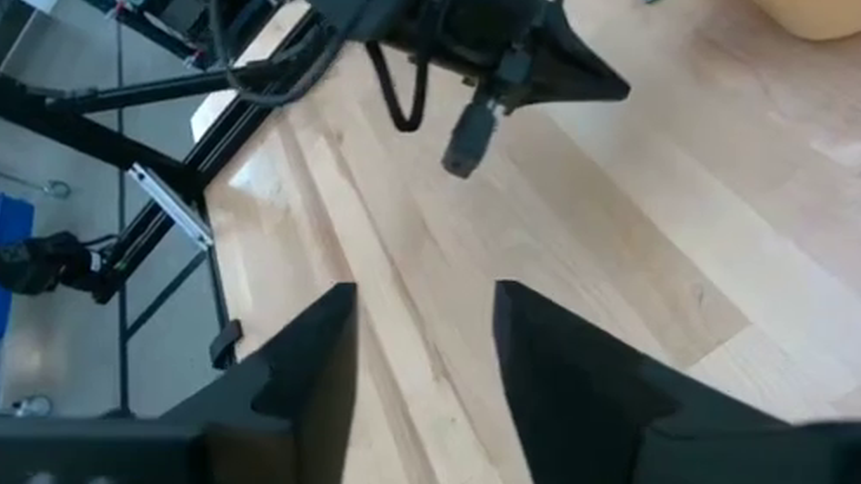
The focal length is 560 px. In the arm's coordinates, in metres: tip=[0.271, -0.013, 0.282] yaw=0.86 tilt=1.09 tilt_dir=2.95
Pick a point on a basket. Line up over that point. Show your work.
Basket: pixel (839, 4)
Spot straight below the gripper: (766, 445)
Gap right in the picture: about 0.107 m
Gap up in the picture: about 0.203 m
Picture right, in the arm's axes = (cos(yaw), sin(yaw)) = (cos(0.86), sin(0.86)) = (0.652, 0.758)
Picture up, in the arm's axes = (-sin(yaw), cos(yaw)) = (-0.758, 0.652)
Move = gap right * picture right + gap up * picture up = 0.107 * (0.652, 0.758) + 0.203 * (-0.758, 0.652) = (-0.084, 0.213) m
New position = tip + move = (0.271, -0.013) + (-0.084, 0.213) = (0.187, 0.200) m
Distance to move = sqrt((-0.084)^2 + 0.213^2) = 0.229 m
Lined up to begin with (within 0.02 m)? 0.229 >= 0.02, so no
